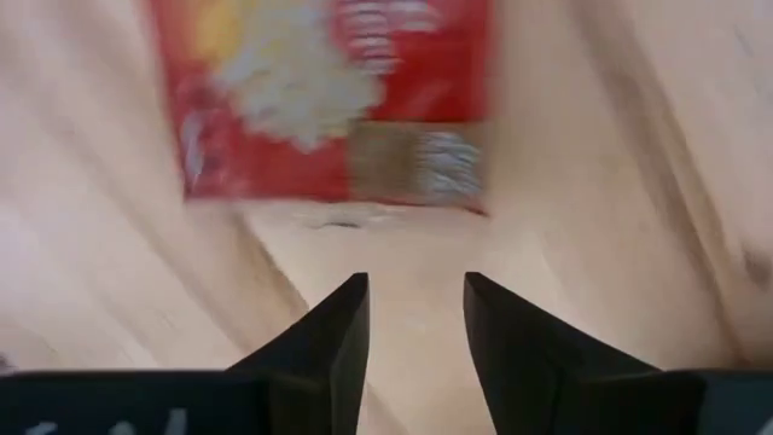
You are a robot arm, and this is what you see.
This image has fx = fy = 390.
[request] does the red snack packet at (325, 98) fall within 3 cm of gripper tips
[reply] no
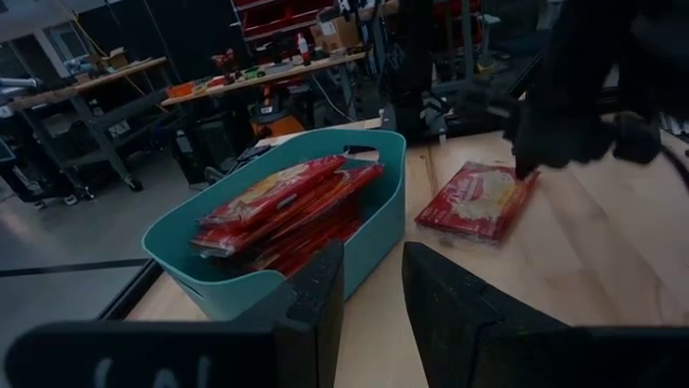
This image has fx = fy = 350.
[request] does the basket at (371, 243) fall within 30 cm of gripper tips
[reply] yes
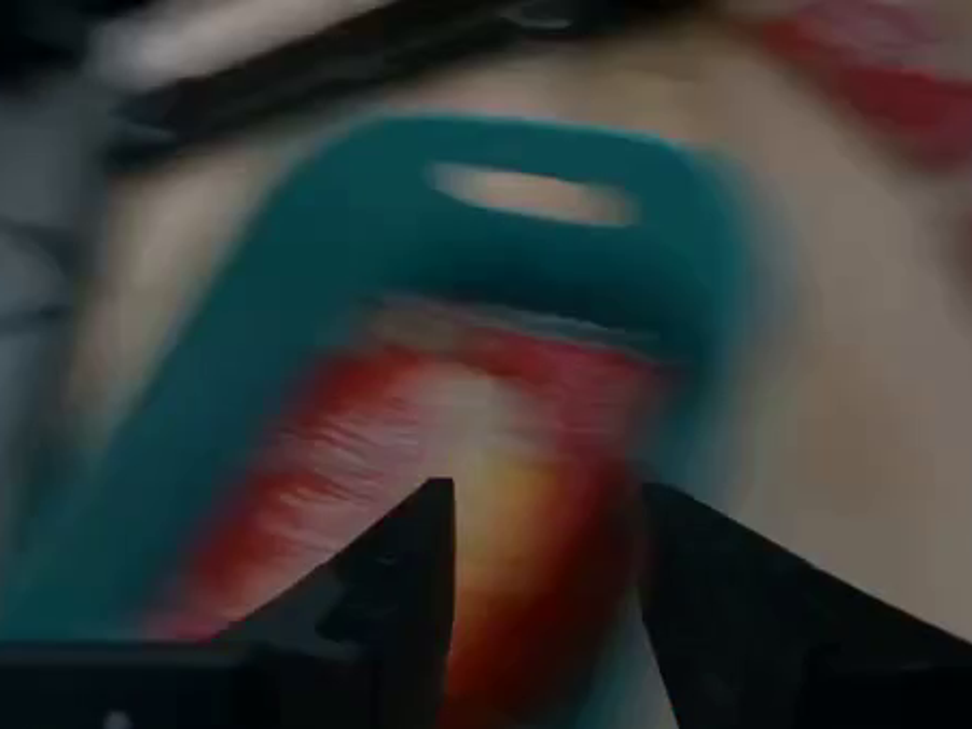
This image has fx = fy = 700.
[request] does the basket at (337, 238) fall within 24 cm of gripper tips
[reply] yes
